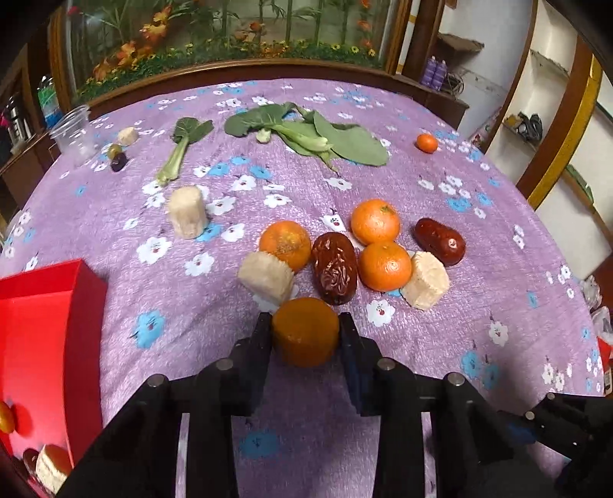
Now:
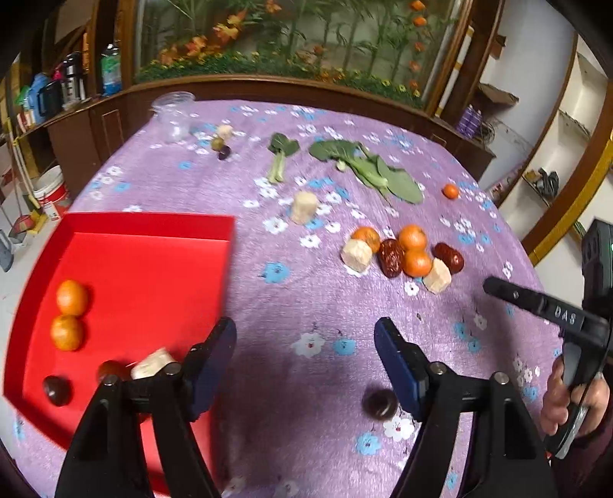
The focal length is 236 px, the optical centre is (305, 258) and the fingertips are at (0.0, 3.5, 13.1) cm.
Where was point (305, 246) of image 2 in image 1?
[191, 276]
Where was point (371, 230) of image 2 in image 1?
[289, 227]
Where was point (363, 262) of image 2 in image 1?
[270, 291]
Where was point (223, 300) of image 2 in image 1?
[79, 380]
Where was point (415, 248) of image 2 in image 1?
[380, 239]
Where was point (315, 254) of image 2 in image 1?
[204, 286]
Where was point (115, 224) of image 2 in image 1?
[14, 289]
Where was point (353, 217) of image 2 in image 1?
[266, 208]
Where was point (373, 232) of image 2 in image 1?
[293, 229]
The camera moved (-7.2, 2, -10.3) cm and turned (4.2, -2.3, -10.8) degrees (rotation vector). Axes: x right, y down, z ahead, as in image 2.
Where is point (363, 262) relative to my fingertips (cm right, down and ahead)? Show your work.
Match in image 1: (270, 291)
Lens distortion: small
Without the rotation = (270, 291) rotated by (-4.2, 2.3, 10.8) degrees = (272, 302)
Parallax in x = 272 - 363 = -91 px
Pixels from centre = 272 - 305 = -33 px
Depth = (focal length * move right - pixels from centre * move ahead) / parallax = (236 * (-7.2) - (-33) * (-10.3)) / (-91) = (-1699.2 - 339.9) / (-91) = -2039.1 / (-91) = 22.4 cm
Right of the camera = (x - centre x) * depth / focal length = (363 - 305) * 22.4 / 236 = 5.5 cm
Down from the camera = (y - centre y) * depth / focal length = (262 - 258) * 22.4 / 236 = 0.4 cm
Offset = (right, down, depth) - fingertips = (5.5, 0.4, 22.4) - (0.0, 3.5, 13.1) = (5.5, -3.1, 9.3) cm
Between the fingers? no
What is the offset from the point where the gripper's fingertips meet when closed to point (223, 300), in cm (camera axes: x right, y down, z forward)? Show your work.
Match in image 1: (79, 380)
Lens distortion: too large to triangulate
Estimated depth ≈ 17.0 cm
Right of the camera ≈ -6.3 cm
Down from the camera ≈ 3.2 cm
Offset = (right, down, depth) - fingertips = (-6.3, 3.2, 17.0) - (0.0, 3.5, 13.1) = (-6.3, -0.3, 3.9) cm
Between the fingers? no
